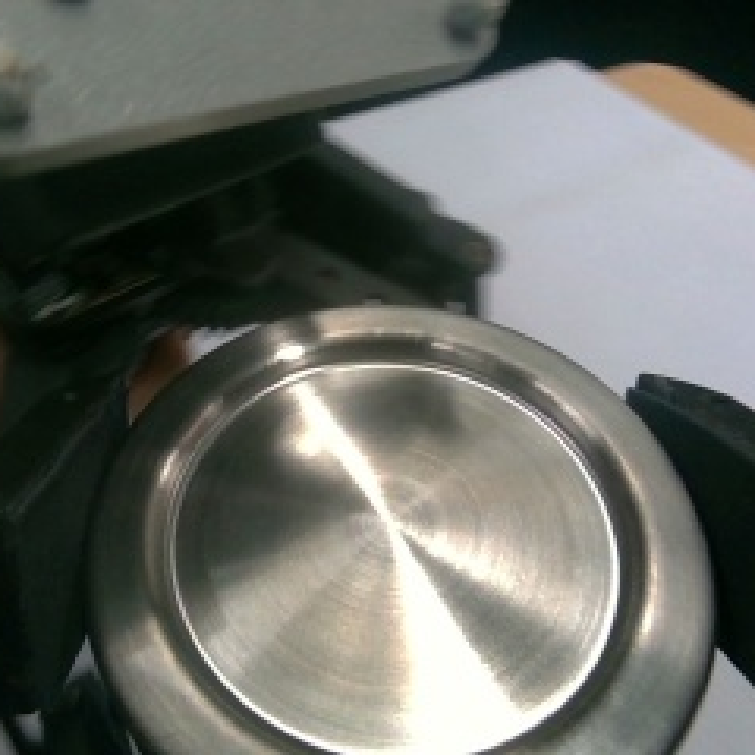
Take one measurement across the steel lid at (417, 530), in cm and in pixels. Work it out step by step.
Real size ≈ 6.6 cm
Edges: (95, 530), (696, 530)
Apparent size = 696 - 95 = 601 px
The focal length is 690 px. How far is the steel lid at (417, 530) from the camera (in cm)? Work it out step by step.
Depth = focal length * real size / apparent size = 690 * 6.6 / 601 = 7.6 cm
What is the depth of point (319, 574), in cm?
7.3
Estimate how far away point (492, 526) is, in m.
0.07
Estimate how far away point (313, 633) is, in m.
0.07
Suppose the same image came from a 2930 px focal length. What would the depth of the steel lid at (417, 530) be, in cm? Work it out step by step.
Depth = focal length * real size / apparent size = 2930 * 6.6 / 601 = 32.2 cm
